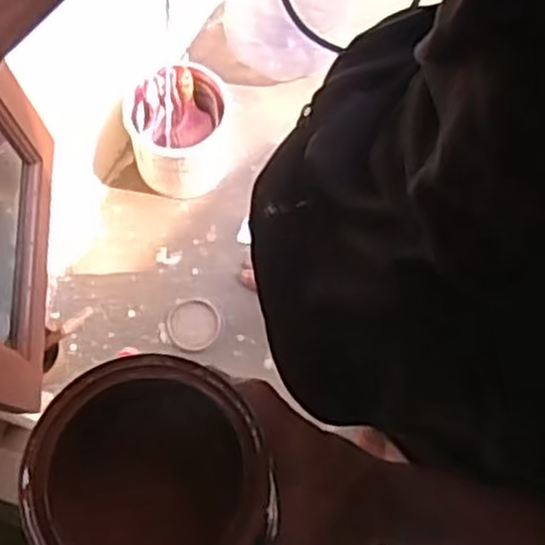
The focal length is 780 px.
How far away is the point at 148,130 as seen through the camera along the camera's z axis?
136.7cm

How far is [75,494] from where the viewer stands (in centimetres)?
39.3

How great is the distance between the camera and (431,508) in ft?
1.364

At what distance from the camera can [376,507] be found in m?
0.404

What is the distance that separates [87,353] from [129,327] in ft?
0.275

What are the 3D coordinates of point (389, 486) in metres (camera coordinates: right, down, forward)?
(0.060, 0.110, 0.410)

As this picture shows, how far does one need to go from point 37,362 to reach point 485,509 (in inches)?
28.22

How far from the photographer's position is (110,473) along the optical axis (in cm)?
39.9

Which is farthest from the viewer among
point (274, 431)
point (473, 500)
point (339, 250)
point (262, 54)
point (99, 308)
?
point (262, 54)

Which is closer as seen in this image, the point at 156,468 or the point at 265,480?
the point at 265,480

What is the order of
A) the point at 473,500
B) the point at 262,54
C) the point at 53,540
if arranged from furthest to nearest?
1. the point at 262,54
2. the point at 473,500
3. the point at 53,540

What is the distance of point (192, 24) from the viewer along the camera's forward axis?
1553 millimetres

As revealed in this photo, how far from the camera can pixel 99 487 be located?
39.6 centimetres

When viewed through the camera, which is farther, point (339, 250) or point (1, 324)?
point (1, 324)

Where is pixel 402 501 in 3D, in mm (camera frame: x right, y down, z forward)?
(67, 118, 411)

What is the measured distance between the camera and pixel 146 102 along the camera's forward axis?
4.389 feet

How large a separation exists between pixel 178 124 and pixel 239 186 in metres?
0.170

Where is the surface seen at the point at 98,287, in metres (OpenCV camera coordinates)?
(-0.311, 0.026, 1.383)

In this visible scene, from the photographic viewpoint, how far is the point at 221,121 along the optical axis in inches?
55.68

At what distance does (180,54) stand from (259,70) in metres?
0.187

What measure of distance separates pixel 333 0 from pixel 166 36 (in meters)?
0.422

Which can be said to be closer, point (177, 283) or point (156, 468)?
point (156, 468)

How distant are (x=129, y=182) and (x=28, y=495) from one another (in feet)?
3.831
